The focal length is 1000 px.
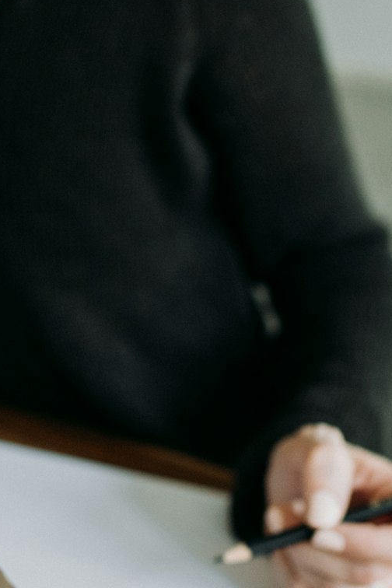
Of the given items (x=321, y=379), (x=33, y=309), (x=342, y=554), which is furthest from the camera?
(x=33, y=309)

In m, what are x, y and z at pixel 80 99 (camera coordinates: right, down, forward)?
(-0.09, -0.15, 0.79)

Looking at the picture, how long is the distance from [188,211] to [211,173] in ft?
0.12

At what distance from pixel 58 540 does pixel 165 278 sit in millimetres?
313

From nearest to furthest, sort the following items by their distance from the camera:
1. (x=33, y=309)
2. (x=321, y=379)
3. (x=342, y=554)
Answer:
(x=342, y=554), (x=321, y=379), (x=33, y=309)

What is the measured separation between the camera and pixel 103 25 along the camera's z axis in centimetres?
78

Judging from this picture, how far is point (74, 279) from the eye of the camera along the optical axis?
2.73 ft

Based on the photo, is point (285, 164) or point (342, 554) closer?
point (342, 554)

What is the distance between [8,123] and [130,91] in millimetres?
97

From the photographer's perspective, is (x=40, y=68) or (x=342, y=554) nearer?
(x=342, y=554)

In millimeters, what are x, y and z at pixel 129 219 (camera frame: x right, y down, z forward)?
(-54, -60, 819)

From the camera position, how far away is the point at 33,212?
0.81m

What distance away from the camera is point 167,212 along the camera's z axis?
33.2 inches

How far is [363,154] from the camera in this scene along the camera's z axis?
964mm

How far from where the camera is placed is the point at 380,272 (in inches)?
30.6

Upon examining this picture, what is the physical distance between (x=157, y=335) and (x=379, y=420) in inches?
9.3

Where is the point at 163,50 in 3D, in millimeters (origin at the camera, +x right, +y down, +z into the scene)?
(-25, -182, 773)

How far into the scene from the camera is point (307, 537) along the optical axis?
0.52m

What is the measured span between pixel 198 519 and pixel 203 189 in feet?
1.05

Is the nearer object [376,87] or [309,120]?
[309,120]

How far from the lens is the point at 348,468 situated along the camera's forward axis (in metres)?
0.55

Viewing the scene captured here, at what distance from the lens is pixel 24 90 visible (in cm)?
78
